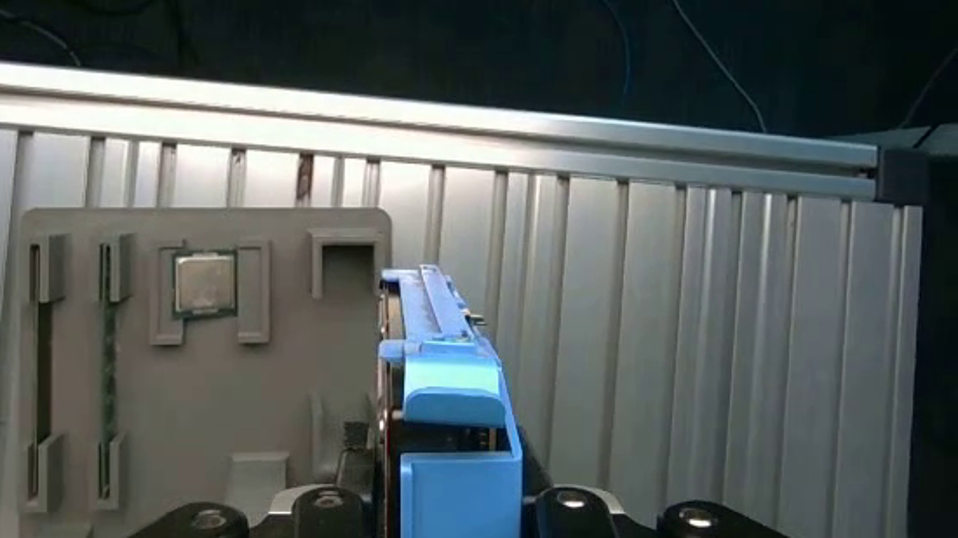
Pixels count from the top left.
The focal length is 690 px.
1. Find the true width of the processor chip. Measure in inches.
1.3 in.
2. Which is farther away in this picture, the memory stick or the disk?
The memory stick.
3. Distance between the processor chip seen at column 204, row 281 and the memory stick seen at column 108, row 361 please
Measure in inches.
2.7 in.
